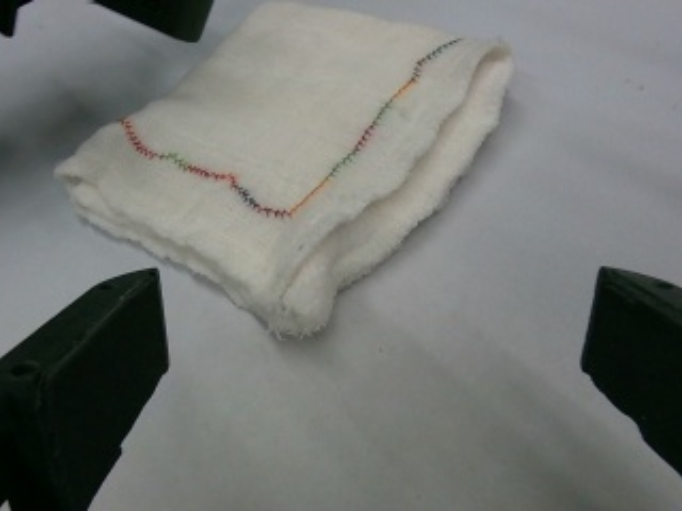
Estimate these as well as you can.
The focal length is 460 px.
### Is there a folded cloth in view? Answer yes or no.
Yes

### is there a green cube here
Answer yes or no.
No

### in the picture how much farther away pixel [288, 262] is than pixel [65, 399]
84 mm

